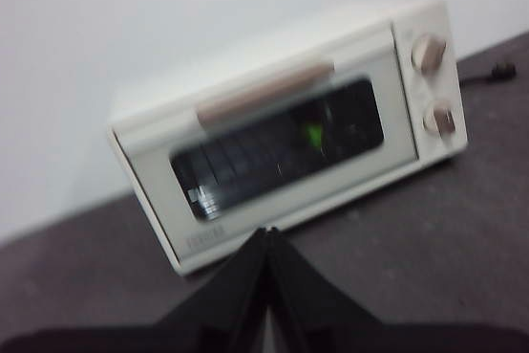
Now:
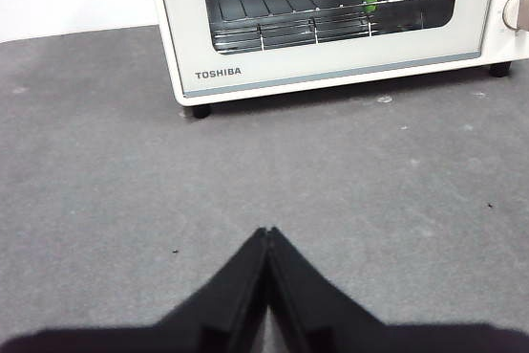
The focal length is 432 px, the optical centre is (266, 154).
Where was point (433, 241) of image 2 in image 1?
hidden
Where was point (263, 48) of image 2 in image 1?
[237, 202]
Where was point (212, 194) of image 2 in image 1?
out of view
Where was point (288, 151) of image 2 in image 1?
hidden
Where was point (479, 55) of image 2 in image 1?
[418, 157]
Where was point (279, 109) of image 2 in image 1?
hidden
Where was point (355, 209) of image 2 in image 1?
hidden
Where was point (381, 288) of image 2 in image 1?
out of view
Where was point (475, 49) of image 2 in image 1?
[412, 154]
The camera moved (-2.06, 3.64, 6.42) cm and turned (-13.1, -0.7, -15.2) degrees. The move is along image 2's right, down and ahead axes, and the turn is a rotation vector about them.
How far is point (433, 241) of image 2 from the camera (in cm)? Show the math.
In image 1: hidden, so can't triangulate
Depth by eye: about 28.1 cm
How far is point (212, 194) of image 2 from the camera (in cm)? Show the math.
In image 1: out of view, so can't triangulate
Depth by eye: about 33.9 cm
